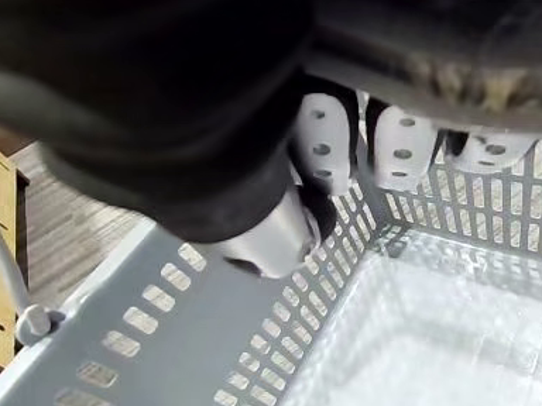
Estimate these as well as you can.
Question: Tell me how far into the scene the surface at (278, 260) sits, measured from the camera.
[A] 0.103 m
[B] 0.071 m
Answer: A

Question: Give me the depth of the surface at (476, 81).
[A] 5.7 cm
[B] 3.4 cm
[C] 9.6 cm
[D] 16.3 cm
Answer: A

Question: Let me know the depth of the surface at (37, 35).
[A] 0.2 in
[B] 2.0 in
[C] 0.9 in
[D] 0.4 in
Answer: B

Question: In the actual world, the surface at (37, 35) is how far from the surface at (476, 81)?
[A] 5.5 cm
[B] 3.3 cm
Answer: A

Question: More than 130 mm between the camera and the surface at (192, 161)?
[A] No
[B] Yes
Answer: A

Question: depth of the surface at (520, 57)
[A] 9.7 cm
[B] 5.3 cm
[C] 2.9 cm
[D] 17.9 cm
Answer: B

